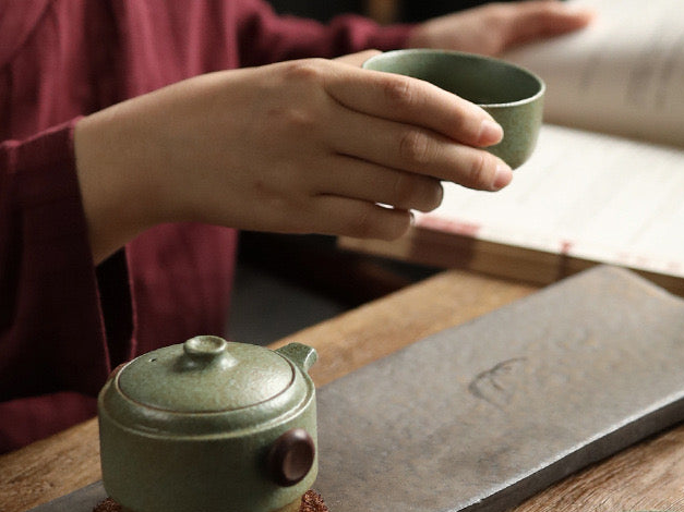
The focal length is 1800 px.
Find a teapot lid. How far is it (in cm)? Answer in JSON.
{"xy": [206, 388], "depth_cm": 66.9}
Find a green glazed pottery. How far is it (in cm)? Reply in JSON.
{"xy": [210, 442], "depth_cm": 66.0}
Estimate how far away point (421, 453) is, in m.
0.77
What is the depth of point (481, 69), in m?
0.84
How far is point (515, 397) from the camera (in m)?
0.82
